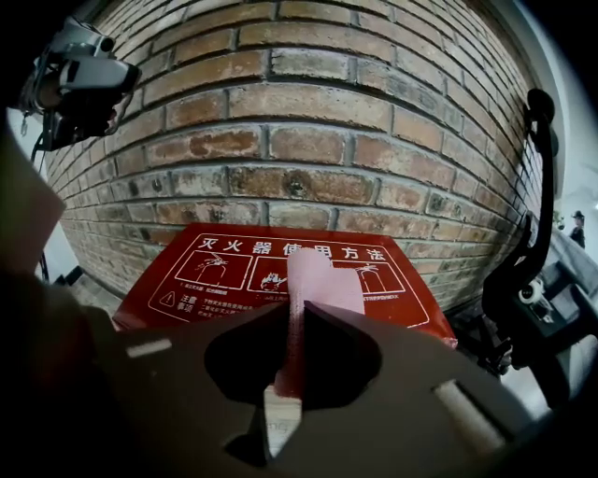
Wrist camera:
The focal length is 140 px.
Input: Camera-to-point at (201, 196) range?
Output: 21.6 centimetres
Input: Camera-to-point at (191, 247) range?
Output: 16.8 centimetres
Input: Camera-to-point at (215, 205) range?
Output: 22.6 centimetres
